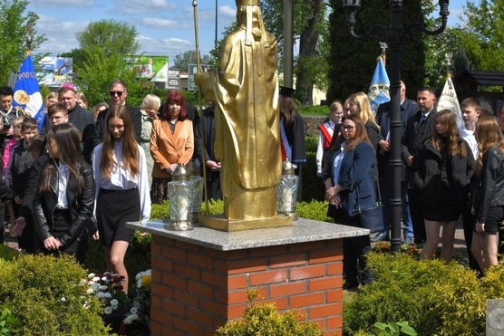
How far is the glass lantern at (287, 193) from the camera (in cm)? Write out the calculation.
Edges: (289, 160), (284, 215)
Actual size ≈ 36.9 cm
Size in pixels = √((289 − 284)² + (215 − 160)²) = 55 px
Focal length ≈ 790 px
Distance from the camera = focal length × actual size / size in pixels = 790 × 36.9 / 55 = 530.0 cm
